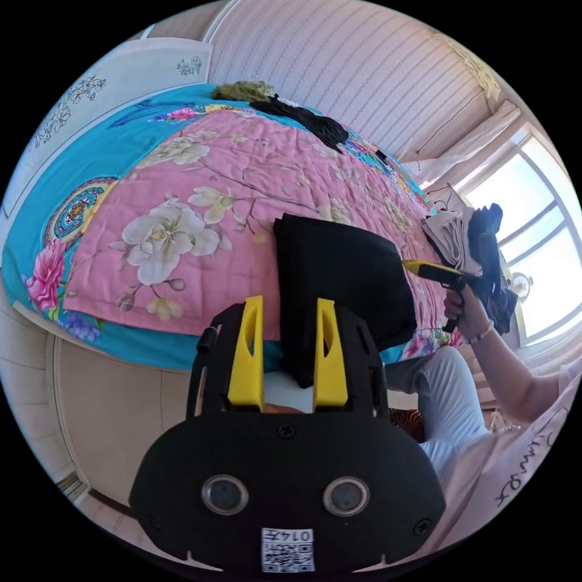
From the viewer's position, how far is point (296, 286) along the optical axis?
274mm

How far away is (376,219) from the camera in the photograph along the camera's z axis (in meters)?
0.55

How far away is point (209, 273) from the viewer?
23.9 cm

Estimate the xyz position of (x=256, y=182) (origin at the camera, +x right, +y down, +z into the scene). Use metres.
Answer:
(-0.089, -0.262, 0.339)

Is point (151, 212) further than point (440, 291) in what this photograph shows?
No

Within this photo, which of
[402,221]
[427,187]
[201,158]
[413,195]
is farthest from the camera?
[427,187]

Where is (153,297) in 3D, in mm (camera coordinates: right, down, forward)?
(-205, 3, 197)

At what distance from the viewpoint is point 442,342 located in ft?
1.83

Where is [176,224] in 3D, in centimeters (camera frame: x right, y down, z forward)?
(-19.6, -11.9, 22.9)

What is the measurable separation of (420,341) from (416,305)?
13.1 cm

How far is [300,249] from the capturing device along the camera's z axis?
0.29 m

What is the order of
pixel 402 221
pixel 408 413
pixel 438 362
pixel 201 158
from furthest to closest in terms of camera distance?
1. pixel 402 221
2. pixel 438 362
3. pixel 408 413
4. pixel 201 158

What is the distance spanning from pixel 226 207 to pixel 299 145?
0.55 m

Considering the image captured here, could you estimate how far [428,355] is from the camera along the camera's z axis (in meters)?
0.58

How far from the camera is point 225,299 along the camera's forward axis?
9.55 inches

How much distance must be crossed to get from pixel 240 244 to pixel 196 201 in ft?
0.41

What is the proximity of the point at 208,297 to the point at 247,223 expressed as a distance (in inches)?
6.01

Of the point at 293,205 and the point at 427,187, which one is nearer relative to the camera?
the point at 293,205

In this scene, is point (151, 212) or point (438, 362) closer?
point (151, 212)

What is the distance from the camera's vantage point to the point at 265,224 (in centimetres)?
31.0

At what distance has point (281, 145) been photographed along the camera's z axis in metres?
0.48

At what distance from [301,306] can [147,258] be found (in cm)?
25.5

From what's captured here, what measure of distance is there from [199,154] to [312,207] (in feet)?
1.13
